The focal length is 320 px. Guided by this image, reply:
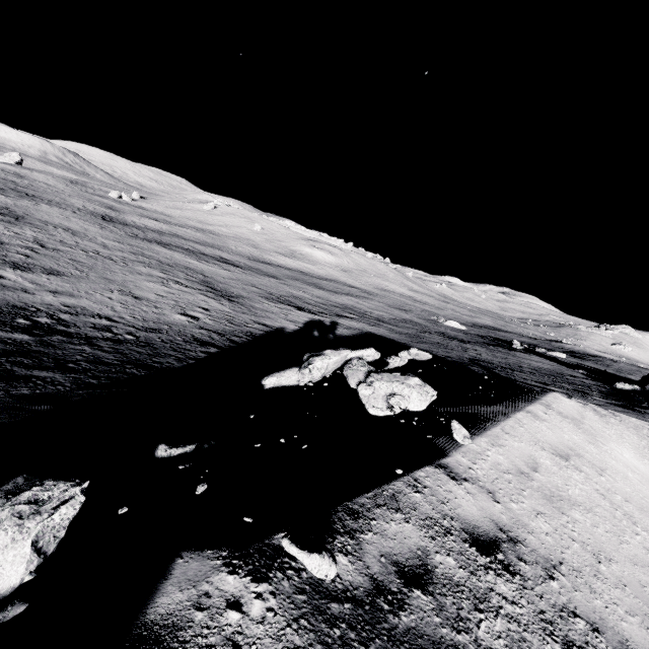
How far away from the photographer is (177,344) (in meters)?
17.8

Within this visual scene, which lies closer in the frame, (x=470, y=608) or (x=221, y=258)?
(x=470, y=608)

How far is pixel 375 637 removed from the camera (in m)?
2.40

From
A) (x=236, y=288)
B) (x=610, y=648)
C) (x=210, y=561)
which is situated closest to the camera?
(x=210, y=561)

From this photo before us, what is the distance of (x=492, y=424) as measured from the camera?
668cm

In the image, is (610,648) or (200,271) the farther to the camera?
(200,271)

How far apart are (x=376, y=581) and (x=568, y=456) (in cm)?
605

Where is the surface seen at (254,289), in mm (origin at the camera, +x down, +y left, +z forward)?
(-4410, 8884, 40906)

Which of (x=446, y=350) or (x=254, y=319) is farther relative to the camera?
(x=446, y=350)

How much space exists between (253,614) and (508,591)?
281 centimetres

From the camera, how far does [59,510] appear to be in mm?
2404

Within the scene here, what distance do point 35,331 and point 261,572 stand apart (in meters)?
18.2

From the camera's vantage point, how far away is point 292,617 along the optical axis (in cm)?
224

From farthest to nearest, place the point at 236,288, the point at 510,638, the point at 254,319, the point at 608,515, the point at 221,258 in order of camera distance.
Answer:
the point at 221,258 → the point at 236,288 → the point at 254,319 → the point at 608,515 → the point at 510,638

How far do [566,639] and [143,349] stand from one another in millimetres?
16951

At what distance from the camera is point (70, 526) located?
3.19 metres

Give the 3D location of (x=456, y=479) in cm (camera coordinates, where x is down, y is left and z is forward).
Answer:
(224, -191, 470)

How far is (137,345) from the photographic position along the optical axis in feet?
53.3

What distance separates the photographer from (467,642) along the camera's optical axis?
272 centimetres

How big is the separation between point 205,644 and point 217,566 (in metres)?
0.44

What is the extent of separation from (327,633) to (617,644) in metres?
3.54

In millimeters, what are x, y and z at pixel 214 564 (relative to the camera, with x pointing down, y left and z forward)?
(1812, 831, 2451)

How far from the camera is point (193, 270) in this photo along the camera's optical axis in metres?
40.5
